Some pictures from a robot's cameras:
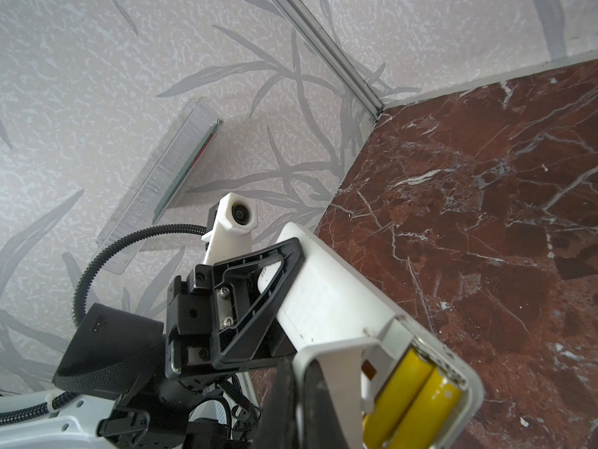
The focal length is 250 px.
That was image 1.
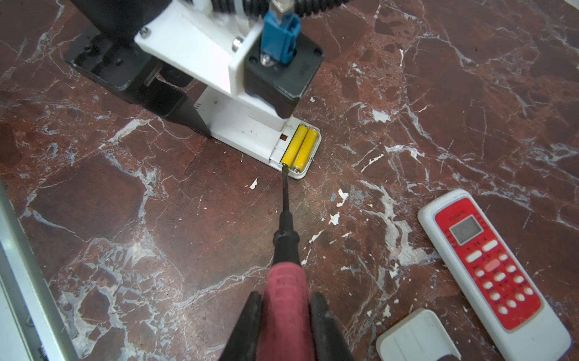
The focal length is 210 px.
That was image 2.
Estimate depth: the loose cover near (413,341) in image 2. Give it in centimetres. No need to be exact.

17 centimeters

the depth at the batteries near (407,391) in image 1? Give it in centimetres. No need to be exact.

10 centimeters

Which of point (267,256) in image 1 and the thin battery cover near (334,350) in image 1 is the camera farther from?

Point (267,256) in image 1

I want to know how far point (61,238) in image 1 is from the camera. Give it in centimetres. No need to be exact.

51 centimeters

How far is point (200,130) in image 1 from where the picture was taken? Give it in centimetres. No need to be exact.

48 centimeters

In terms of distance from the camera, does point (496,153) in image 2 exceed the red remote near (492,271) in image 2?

Yes

